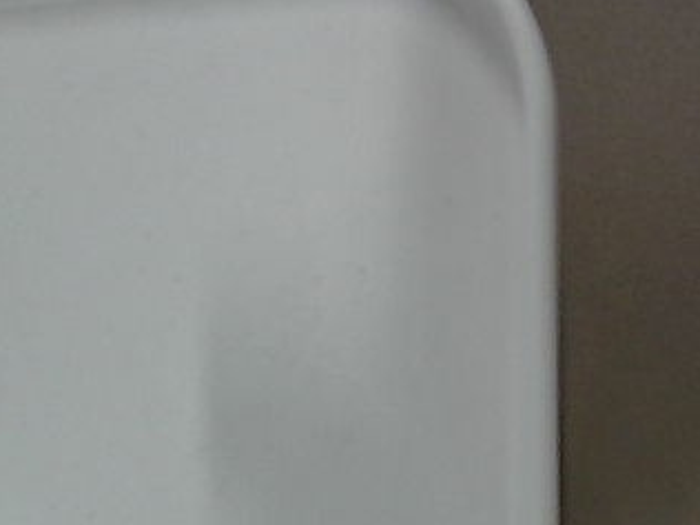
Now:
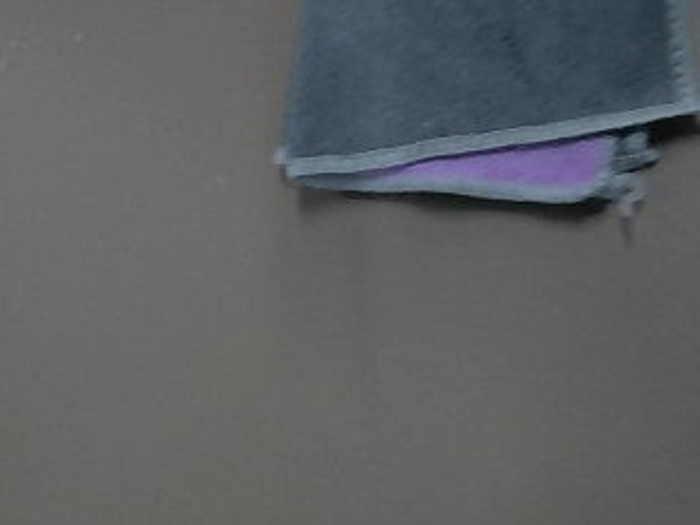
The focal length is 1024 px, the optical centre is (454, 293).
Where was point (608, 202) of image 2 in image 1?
out of view
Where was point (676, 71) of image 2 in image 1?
out of view
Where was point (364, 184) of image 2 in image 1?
out of view
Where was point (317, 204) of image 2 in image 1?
out of view
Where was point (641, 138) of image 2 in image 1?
out of view
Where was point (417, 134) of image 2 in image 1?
out of view
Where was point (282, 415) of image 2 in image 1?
out of view
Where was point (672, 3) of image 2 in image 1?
out of view
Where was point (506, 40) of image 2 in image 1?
out of view
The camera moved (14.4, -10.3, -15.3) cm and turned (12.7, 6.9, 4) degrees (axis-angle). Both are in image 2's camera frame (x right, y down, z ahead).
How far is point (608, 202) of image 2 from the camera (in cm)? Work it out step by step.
In image 1: out of view, so can't triangulate
Depth by eye ≈ 31.0 cm
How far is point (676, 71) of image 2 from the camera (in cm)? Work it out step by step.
In image 1: out of view, so can't triangulate
Depth by eye ≈ 30.2 cm
